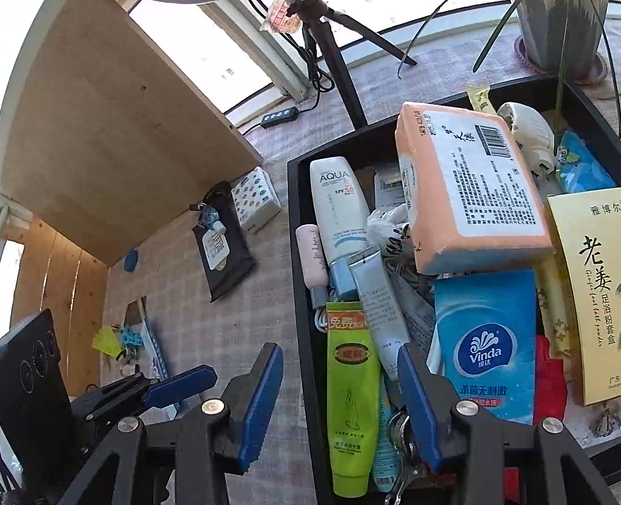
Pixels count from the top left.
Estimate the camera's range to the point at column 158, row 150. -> 364 millimetres
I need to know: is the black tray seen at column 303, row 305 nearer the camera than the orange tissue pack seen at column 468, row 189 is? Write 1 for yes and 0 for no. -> 0
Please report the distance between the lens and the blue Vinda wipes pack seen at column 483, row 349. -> 144 millimetres
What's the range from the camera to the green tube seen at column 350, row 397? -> 192 millimetres
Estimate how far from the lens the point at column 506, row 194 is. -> 138 millimetres
